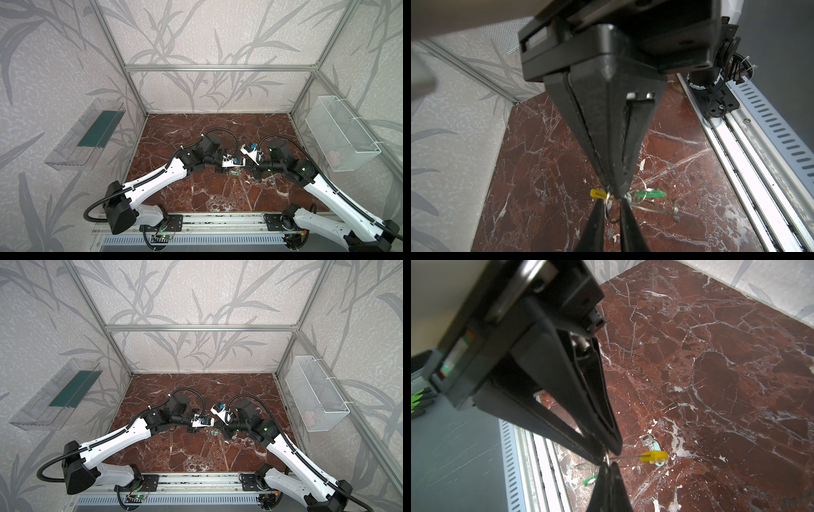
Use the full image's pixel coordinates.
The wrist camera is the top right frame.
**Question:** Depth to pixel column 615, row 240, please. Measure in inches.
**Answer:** 11.6 in

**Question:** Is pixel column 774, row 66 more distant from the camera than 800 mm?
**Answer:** No

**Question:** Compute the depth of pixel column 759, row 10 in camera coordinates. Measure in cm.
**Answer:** 39.3 cm

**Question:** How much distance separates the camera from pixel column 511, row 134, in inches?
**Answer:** 23.3 in

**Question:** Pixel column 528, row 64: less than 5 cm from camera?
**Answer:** No

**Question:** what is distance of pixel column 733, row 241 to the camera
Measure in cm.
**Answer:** 23.1 cm

